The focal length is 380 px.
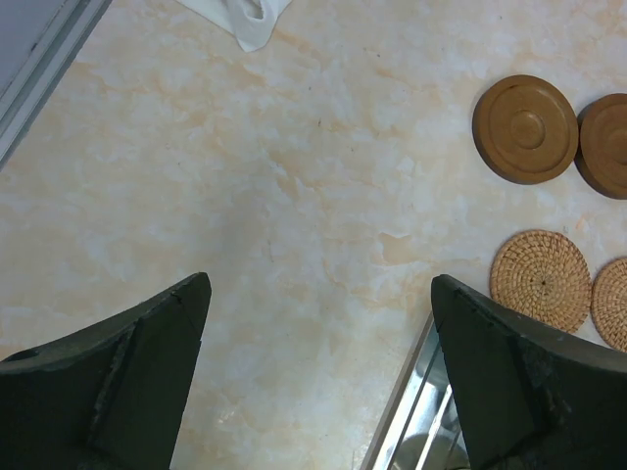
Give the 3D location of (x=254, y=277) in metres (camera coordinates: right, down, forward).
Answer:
(-0.054, 0.035, 0.324)

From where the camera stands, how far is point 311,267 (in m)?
0.332

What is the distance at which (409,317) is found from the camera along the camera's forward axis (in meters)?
0.341

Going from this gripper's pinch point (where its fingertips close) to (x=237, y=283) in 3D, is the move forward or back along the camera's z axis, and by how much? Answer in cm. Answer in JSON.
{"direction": "forward", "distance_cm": 17.2}

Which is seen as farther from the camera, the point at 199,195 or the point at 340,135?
the point at 340,135

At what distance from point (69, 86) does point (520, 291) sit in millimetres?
438

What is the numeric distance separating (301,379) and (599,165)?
0.356 metres

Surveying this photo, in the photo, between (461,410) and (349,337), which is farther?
(349,337)

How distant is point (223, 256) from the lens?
322mm

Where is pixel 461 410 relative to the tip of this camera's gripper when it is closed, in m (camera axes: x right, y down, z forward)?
(0.044, 0.036, -0.031)

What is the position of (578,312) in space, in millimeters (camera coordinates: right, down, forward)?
(251, 75, 366)

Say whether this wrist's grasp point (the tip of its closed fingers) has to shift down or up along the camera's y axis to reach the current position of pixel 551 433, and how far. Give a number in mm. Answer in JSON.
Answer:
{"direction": "down", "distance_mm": 19}

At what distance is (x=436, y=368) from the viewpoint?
33.7cm

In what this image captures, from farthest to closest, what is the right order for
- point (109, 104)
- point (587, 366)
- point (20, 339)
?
point (109, 104), point (20, 339), point (587, 366)

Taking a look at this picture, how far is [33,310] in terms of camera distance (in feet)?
0.966

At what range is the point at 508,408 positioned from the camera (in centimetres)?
8.9

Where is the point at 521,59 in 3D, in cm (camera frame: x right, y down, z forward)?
(20.9, -18.2, 39.0)

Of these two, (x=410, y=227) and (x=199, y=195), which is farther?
(x=410, y=227)

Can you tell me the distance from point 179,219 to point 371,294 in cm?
17.6

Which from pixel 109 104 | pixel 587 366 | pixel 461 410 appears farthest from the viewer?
pixel 109 104

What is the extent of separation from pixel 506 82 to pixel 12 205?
0.451 metres

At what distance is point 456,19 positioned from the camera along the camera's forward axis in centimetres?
38.3

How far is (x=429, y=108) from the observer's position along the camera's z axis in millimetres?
367

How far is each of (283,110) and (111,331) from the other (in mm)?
289

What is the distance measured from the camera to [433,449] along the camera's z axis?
33.1 centimetres

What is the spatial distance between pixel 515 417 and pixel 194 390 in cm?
27.6

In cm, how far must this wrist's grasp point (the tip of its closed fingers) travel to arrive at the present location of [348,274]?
19.0
